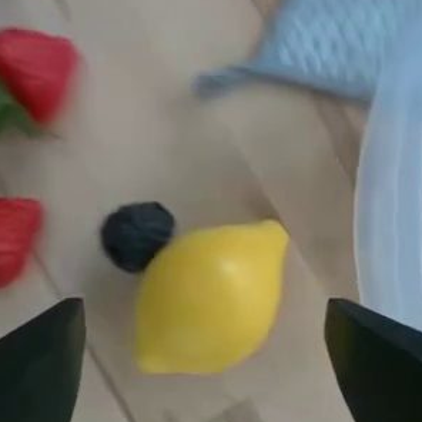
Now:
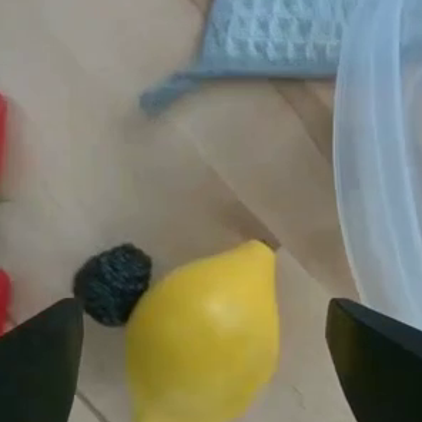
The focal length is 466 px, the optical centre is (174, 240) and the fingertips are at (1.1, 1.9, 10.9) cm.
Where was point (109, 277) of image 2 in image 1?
[137, 224]
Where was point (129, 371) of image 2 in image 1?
[139, 310]
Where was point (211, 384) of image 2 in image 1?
[211, 336]
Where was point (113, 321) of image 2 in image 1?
[132, 267]
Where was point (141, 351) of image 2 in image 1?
[153, 298]
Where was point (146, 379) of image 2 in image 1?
[154, 319]
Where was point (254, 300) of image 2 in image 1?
[262, 273]
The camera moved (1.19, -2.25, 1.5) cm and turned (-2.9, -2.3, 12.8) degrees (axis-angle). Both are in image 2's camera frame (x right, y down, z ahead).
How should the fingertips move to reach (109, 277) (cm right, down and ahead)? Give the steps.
Match in image 1: (137, 224)
Lens distortion: small
Without the rotation = (137, 224) rotated by (2.9, 2.3, -12.8) degrees = (150, 207)
Disparity in y = 207 - 277 = -70 px
Pixels from centre = 207 - 240 = -33 px
Depth = (focal length · move down - pixels from centre · move ahead) / disparity = (466 · (-2.25) - (-33) · 1.5) / (-70) = (-1048.5 - (-49.5)) / (-70) = -999 / (-70) = 14.3 cm
Right of the camera = (x - centre x) · depth / focal length = (109 - 174) · 14.3 / 466 = -2.0 cm
Down from the camera = (y - centre y) · depth / focal length = (277 - 240) · 14.3 / 466 = 1.1 cm
Offset = (right, down, depth) - fingertips = (-2.0, 1.1, 14.3) - (1.1, 1.9, 10.9) = (-3.1, -0.8, 3.4) cm
Is that point where the fingertips would close? no
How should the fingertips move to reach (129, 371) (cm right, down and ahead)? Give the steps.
Match in image 1: (139, 310)
Lens distortion: small
Without the rotation = (139, 310) rotated by (2.9, 2.3, -12.8) degrees = (171, 290)
Disparity in y = 290 - 371 = -81 px
Pixels from centre = 290 - 240 = 50 px
Depth = (focal length · move down - pixels from centre · move ahead) / disparity = (466 · (-2.25) - 50 · 1.5) / (-81) = (-1048.5 - 75) / (-81) = -1123.5 / (-81) = 13.9 cm
Right of the camera = (x - centre x) · depth / focal length = (129 - 174) · 13.9 / 466 = -1.3 cm
Down from the camera = (y - centre y) · depth / focal length = (371 - 240) · 13.9 / 466 = 3.9 cm
Offset = (right, down, depth) - fingertips = (-1.3, 3.9, 13.9) - (1.1, 1.9, 10.9) = (-2.4, 2.0, 3.0) cm
Is that point where the fingertips would close? no
